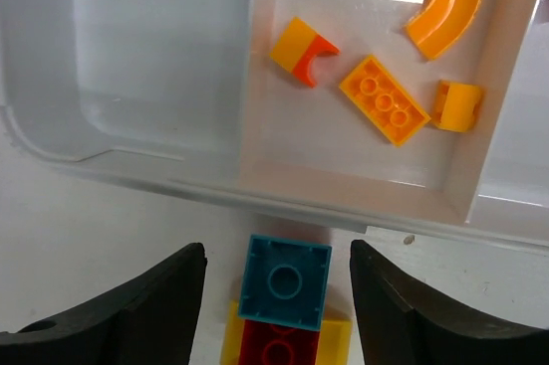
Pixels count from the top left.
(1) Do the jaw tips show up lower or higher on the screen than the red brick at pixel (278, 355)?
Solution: The jaw tips are higher in the picture.
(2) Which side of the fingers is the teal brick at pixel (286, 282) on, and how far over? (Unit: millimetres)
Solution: My estimate is 3mm right.
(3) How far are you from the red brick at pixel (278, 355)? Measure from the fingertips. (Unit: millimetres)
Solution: approx 48mm
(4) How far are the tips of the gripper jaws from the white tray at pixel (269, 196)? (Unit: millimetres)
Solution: It's 26mm.
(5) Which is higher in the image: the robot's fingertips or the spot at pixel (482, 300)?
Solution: In the image, the robot's fingertips appear higher than the spot at pixel (482, 300).
